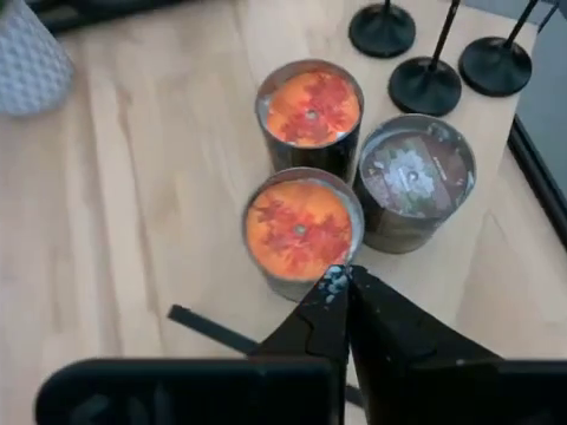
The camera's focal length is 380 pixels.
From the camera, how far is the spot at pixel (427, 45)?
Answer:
38.5cm.
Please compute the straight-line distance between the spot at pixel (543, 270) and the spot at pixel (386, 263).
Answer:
26.0cm.
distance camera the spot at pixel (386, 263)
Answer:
31.0cm.
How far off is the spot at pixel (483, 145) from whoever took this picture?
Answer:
34.2cm.
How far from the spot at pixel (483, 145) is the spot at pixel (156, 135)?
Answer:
42.5cm.
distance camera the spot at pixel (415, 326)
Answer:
6.5cm.
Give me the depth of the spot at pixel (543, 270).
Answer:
43.5cm.
